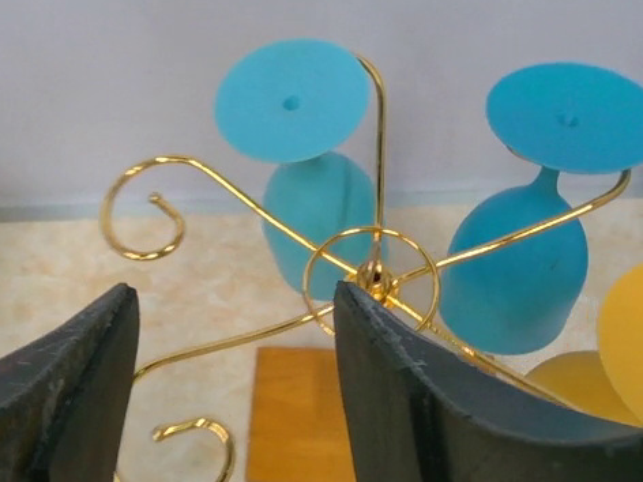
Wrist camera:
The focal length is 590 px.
Nearer to camera: the point at 594,399, or the point at 262,479?
A: the point at 262,479 B: the point at 594,399
-> B
I need to know if the point at 390,11 is closer than 80 centimeters to the camera.
A: Yes B: No
-> A
Estimate the depth separation of the point at 232,469 relative to the point at 360,196.
A: 38.4 centimeters B: 83.0 centimeters C: 17.8 centimeters D: 8.2 centimeters
-> C
So how far away from us is the point at 642,271 in this picture?
A: 70.0 centimeters B: 121.4 centimeters C: 23.3 centimeters D: 40.3 centimeters
-> C
Distance of the point at 53,379 from the lens?
A: 8.3 centimeters B: 16.2 centimeters
-> A
what is distance between the point at 390,11 and the point at 262,479
A: 40.3 centimeters B: 25.3 centimeters
-> A
